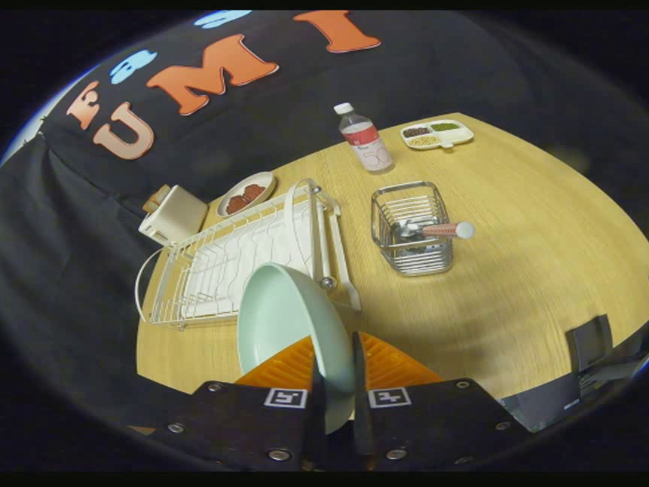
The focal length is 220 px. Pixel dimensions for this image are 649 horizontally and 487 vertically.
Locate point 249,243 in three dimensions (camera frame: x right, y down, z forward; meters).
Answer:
(-0.151, -0.002, 0.411)

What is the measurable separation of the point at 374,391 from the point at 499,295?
236 mm

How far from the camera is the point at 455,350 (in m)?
0.184

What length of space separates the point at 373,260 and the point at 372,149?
21.6 cm

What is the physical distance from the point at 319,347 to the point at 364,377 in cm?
2.8

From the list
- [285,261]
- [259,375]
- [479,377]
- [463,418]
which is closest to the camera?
[463,418]

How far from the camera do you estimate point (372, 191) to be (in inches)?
14.62

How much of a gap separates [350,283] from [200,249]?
0.422 m

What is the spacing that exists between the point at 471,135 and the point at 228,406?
56.7cm

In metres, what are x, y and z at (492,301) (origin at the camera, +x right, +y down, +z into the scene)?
(0.208, 0.063, 0.192)

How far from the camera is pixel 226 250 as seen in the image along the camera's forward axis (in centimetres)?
43.8

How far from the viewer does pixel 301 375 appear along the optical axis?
0.086 meters

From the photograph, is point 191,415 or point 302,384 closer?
point 191,415

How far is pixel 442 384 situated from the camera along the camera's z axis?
0.062m

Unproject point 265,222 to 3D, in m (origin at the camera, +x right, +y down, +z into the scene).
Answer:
(-0.122, -0.046, 0.431)

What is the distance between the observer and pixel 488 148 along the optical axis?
311mm

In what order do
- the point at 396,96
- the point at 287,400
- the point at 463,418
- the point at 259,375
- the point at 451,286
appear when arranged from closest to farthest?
the point at 463,418 → the point at 287,400 → the point at 259,375 → the point at 451,286 → the point at 396,96

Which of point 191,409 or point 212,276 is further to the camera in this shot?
point 212,276

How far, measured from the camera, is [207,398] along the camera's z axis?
0.185 ft

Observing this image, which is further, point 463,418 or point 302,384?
point 302,384

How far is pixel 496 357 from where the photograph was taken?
0.503 feet

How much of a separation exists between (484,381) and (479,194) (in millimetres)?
275

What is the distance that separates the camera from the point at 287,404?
0.059 meters
